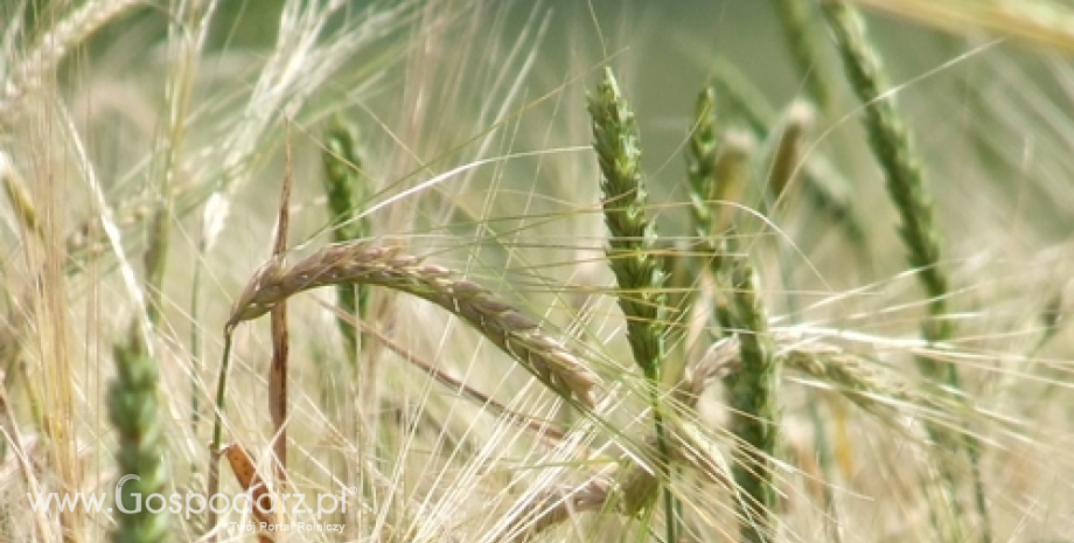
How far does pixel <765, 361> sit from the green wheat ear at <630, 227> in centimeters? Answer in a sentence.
The distance is about 9.1 centimeters.
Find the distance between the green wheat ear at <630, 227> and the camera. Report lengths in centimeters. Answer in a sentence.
I'd say 69.7 centimeters.
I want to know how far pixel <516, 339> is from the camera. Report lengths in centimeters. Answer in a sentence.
The depth is 70.0 centimeters.
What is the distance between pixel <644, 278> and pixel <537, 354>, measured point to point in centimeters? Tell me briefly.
About 3.5 centimeters.
